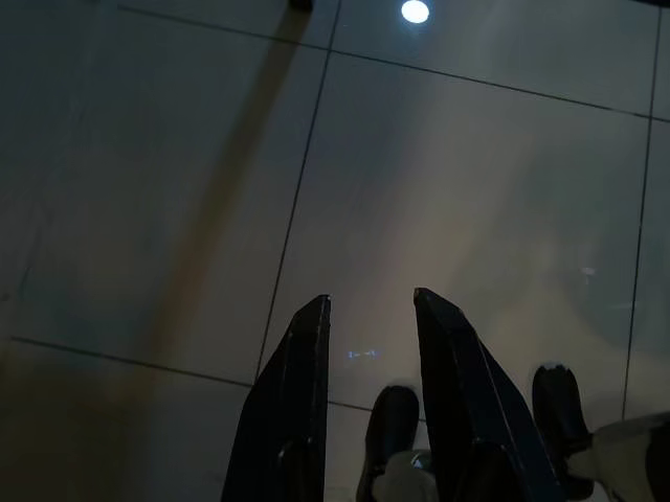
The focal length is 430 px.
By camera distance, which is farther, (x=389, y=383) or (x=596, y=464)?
(x=389, y=383)

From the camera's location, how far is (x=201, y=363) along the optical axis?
624 mm

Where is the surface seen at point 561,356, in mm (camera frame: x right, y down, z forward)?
(335, 160, 639)

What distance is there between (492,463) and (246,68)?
723 millimetres

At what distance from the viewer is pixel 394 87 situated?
69.1 centimetres

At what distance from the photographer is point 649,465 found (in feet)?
1.33

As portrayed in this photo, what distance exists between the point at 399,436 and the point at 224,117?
21.41 inches

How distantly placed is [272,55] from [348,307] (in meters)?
0.42

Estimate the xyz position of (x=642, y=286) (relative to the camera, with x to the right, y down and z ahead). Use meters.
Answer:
(0.471, 0.057, 0.660)

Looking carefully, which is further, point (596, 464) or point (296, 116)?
point (296, 116)

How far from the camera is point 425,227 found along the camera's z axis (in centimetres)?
65.7

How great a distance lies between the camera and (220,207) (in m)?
0.66

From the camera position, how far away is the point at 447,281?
645 mm

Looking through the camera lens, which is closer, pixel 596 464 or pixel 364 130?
pixel 596 464

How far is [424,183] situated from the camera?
0.67 m

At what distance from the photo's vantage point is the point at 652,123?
0.70m

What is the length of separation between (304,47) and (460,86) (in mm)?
261

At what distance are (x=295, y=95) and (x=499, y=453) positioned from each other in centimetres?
68.5

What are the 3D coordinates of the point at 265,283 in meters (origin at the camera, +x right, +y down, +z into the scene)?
(-0.108, 0.052, 0.644)

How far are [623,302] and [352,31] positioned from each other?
606 mm

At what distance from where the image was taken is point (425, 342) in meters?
0.10
